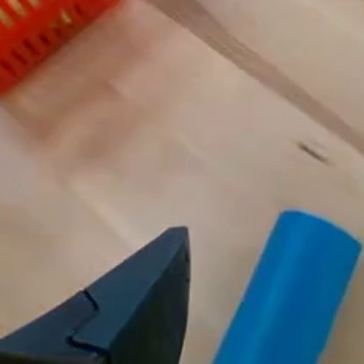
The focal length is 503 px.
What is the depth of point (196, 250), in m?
0.199
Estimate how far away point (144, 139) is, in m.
0.223
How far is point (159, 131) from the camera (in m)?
0.223
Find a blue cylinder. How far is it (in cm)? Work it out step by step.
Position in the image: (280, 318)
Endpoints: (242, 299), (329, 334)
Size in the image = sqrt((329 - 242)^2 + (334 - 299)^2) = 94 px
Actual size: about 3.1 cm
Distance = focal length * actual size / size in the image = 503 * 3.1 / 94 = 16.6 cm
